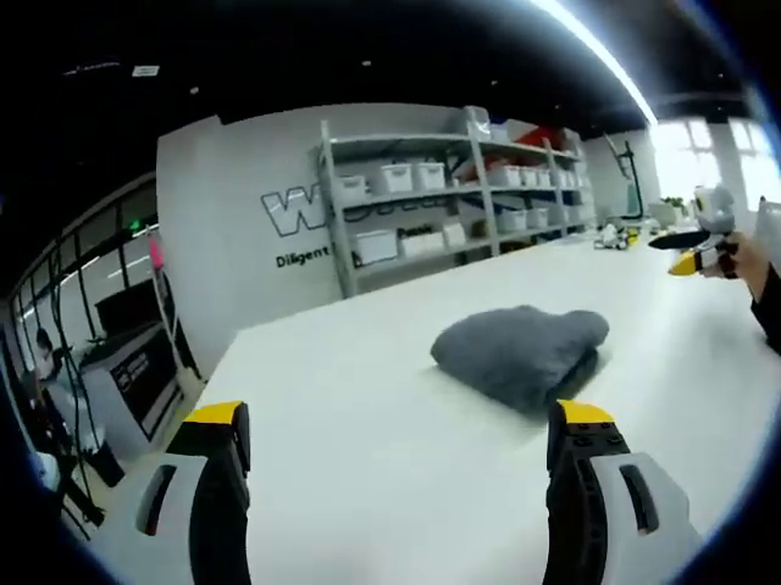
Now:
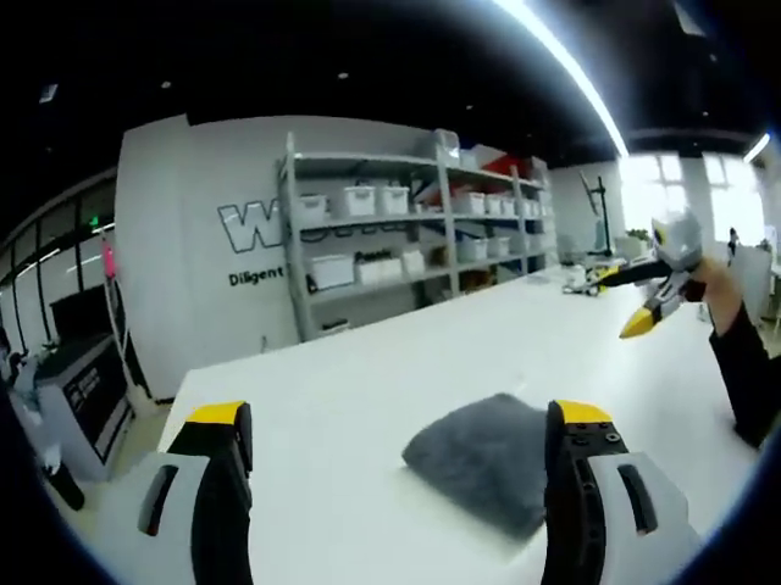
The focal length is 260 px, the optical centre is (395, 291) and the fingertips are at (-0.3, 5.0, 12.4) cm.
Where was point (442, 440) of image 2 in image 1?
[465, 336]
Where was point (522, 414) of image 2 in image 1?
[540, 316]
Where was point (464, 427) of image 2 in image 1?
[486, 327]
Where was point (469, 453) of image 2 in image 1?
[491, 351]
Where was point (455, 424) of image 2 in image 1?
[477, 324]
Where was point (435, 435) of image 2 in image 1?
[458, 332]
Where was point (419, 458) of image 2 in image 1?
[444, 352]
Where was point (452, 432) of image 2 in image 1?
[474, 330]
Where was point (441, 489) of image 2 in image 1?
[464, 380]
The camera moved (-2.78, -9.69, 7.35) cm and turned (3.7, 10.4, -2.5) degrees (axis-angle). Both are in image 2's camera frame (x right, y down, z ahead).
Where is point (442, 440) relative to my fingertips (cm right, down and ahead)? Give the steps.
Same point in image 1: (465, 336)
Lens distortion: too large to triangulate
Estimated depth ~ 26.9 cm
Right of the camera ~ 5.6 cm
Down from the camera ~ 17.8 cm
Offset = (right, down, depth) - fingertips = (5.6, 17.8, 26.9) - (-0.3, 5.0, 12.4) = (5.9, 12.8, 14.5) cm
Between the fingers? no
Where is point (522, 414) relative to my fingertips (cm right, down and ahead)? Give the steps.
Same point in image 1: (540, 316)
Lens distortion: too large to triangulate
Estimated depth ~ 28.4 cm
Right of the camera ~ 16.9 cm
Down from the camera ~ 16.3 cm
Offset = (right, down, depth) - fingertips = (16.9, 16.3, 28.4) - (-0.3, 5.0, 12.4) = (17.2, 11.3, 16.0) cm
Between the fingers? no
